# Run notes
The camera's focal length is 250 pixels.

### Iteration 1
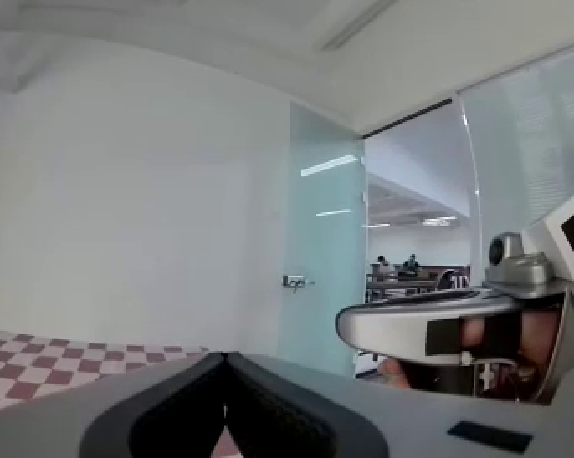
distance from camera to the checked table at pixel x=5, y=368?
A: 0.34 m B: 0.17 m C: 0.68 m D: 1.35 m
A

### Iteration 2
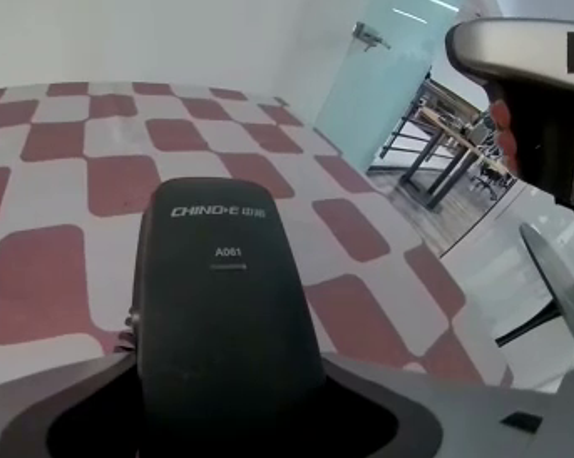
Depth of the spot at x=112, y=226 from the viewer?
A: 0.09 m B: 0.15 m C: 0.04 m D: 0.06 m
B
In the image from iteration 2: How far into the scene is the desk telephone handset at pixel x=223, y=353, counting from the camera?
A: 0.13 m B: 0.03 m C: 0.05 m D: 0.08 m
D
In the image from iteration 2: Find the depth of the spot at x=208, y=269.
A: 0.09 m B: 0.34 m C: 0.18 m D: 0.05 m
A
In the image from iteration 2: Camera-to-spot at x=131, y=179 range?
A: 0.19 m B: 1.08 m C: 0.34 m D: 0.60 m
A
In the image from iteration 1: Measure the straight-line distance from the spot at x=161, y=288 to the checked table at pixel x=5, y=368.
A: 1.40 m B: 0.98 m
B
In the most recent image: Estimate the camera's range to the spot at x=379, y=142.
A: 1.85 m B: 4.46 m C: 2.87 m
A
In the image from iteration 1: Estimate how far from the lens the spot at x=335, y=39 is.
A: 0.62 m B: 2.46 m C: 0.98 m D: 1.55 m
B
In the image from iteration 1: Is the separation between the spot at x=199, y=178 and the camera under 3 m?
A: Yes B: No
A
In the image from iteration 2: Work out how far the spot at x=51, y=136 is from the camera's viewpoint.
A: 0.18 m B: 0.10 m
A
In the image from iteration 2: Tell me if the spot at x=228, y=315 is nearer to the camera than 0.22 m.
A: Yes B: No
A
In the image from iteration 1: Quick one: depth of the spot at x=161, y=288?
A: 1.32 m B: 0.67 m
A
